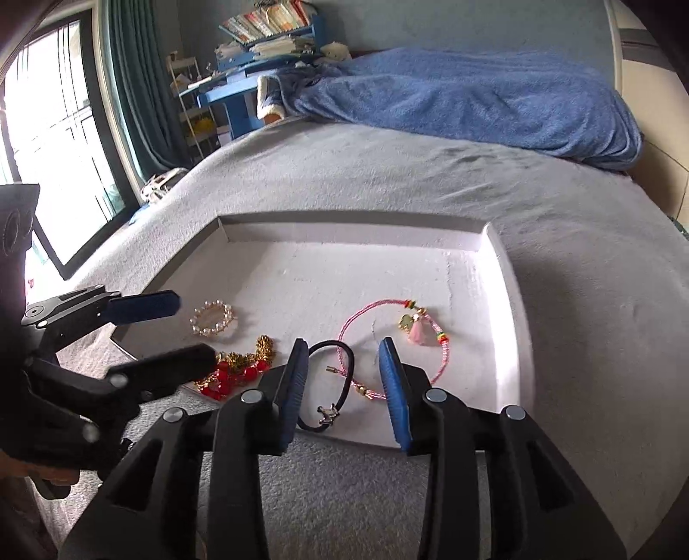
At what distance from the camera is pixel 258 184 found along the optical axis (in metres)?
0.437

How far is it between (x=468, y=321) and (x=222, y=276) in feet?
0.747

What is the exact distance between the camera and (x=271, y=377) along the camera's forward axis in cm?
9.0

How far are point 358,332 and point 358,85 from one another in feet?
2.931

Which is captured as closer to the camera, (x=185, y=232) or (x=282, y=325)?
(x=282, y=325)

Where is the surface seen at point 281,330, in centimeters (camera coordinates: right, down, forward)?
(-4.4, 3.5, 19.2)

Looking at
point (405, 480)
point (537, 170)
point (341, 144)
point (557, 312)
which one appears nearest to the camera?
point (405, 480)

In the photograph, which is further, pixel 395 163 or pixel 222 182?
pixel 222 182

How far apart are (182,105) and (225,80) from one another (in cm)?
62.5

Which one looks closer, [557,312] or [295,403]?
[295,403]

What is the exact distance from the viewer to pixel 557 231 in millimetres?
251

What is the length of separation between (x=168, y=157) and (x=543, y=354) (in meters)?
2.145

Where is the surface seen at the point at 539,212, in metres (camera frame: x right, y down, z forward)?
(0.278, -0.099, 0.285)

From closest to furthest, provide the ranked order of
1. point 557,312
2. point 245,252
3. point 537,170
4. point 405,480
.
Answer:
point 405,480
point 557,312
point 245,252
point 537,170

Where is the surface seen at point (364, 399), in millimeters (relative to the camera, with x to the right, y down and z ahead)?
(14, 68, 145)

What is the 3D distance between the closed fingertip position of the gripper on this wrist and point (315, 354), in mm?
49

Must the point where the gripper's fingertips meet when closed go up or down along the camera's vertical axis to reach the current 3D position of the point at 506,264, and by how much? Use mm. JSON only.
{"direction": "up", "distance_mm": 50}

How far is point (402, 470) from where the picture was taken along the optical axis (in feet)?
0.368

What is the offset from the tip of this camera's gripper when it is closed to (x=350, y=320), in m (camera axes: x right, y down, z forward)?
(0.006, -0.011, 0.054)

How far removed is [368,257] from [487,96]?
76.6cm

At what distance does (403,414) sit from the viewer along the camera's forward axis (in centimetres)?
7.2

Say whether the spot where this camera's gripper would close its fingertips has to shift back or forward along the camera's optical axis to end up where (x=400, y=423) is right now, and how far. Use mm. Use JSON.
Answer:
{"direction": "back", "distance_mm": 57}

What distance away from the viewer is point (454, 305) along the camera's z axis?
186mm

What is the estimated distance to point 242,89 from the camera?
1.109 meters

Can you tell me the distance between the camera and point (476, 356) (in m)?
0.153

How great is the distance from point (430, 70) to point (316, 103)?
0.450 meters

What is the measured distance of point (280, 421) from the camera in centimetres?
7.0
